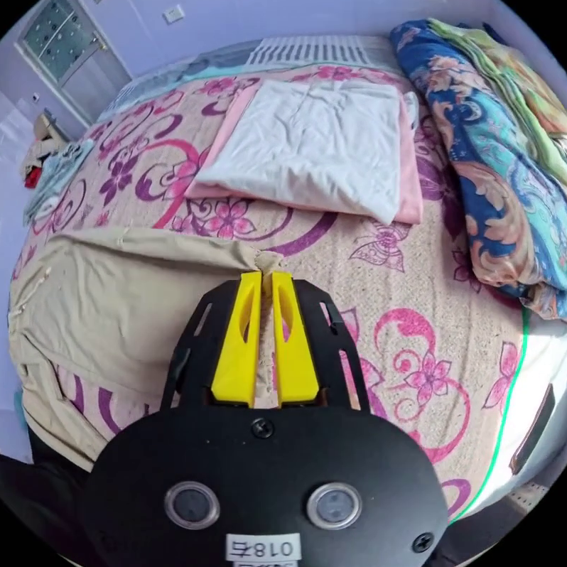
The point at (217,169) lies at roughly 23.2 cm from the camera.
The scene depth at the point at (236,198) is 26.9 cm.
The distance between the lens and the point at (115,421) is 20.4 cm.
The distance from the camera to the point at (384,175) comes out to 22.7 cm.
